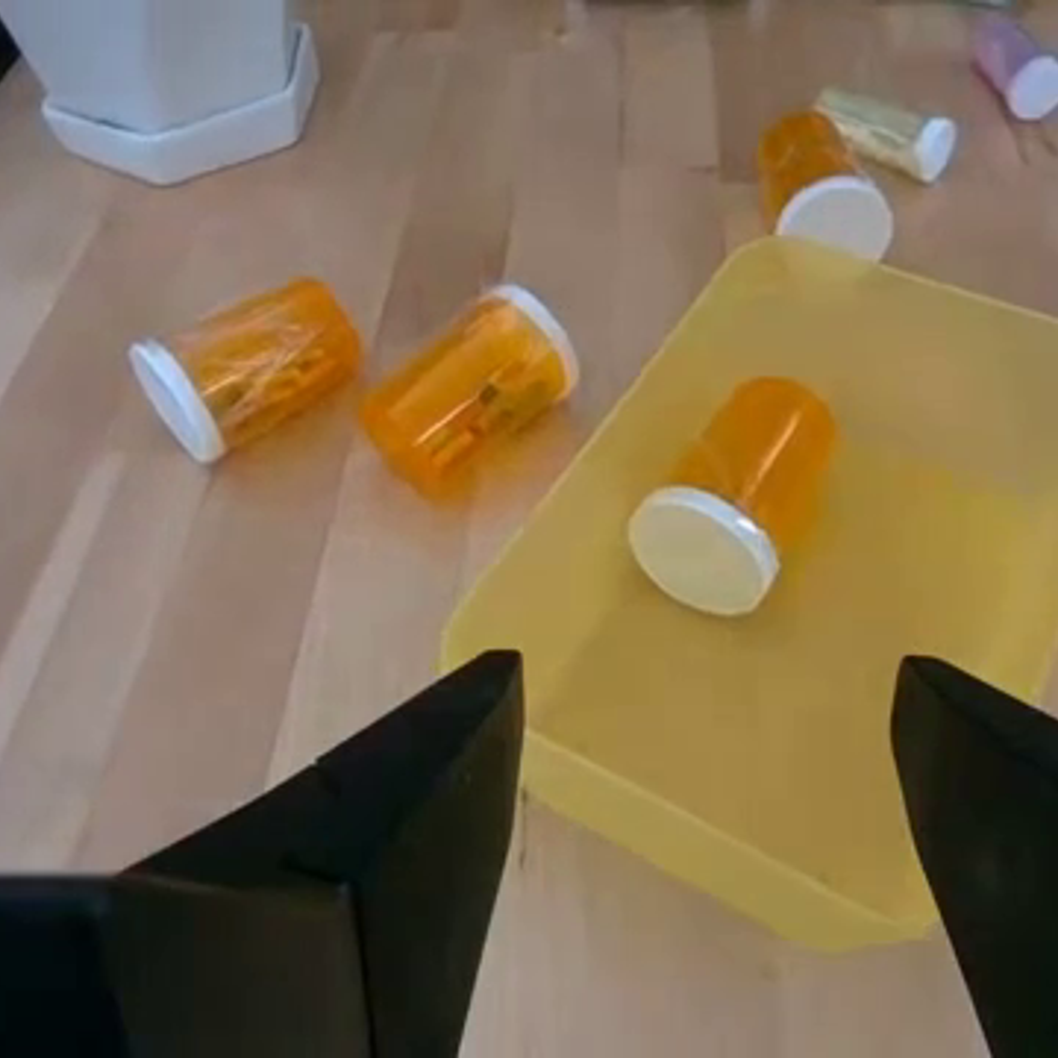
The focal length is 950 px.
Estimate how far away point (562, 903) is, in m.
0.249
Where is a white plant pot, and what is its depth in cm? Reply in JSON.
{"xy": [177, 74], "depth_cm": 41.7}
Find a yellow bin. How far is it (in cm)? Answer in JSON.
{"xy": [706, 718], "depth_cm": 27.8}
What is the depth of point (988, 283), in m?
0.393
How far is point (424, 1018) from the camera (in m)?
0.075
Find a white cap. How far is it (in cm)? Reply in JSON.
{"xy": [706, 553], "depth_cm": 27.9}
